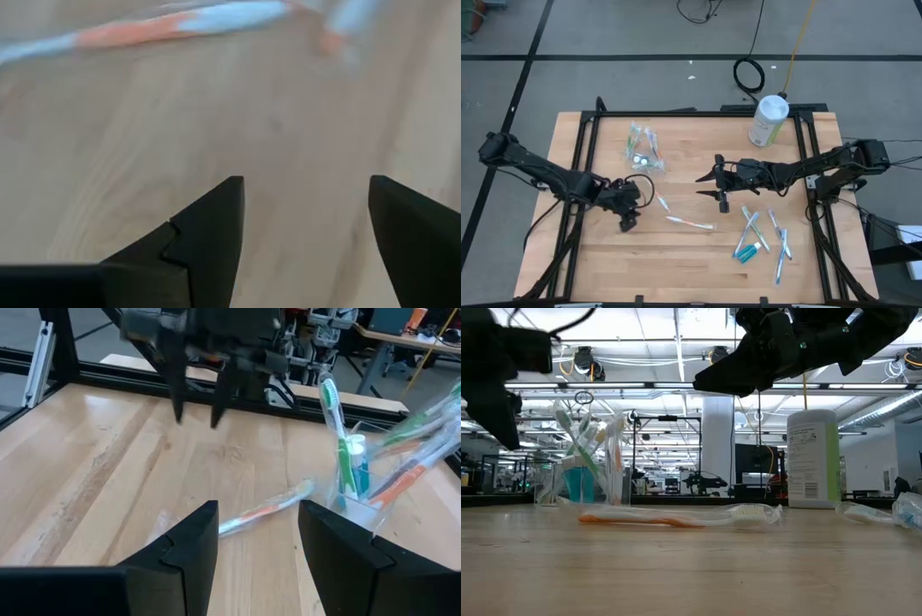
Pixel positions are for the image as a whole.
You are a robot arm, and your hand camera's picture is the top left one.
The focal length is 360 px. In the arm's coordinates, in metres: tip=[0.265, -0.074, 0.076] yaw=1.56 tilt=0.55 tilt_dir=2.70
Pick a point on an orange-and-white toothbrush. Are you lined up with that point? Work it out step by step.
Orange-and-white toothbrush: at (123, 29)
Where the gripper would land: (254, 184)
Gap right in the image ~ -0.067 m
Gap up in the image ~ 0.075 m
Image right, in the arm's axes = (cos(yaw), sin(yaw)) = (cos(1.56), sin(1.56)) = (0.011, 1.000)
Image up, in the arm's axes = (-sin(yaw), cos(yaw)) = (-1.000, 0.011)
Move = gap right * image right + gap up * image up = -0.067 * (0.011, 1.000) + 0.075 * (-1.000, 0.011) = (-0.076, -0.066) m
New position = tip + move = (0.265, -0.074) + (-0.076, -0.066) = (0.189, -0.140) m
Length of the move = sqrt((-0.076)**2 + (-0.066)**2) = 0.101 m
Lined up (within 0.02 m)? 0.101 >= 0.02, so no
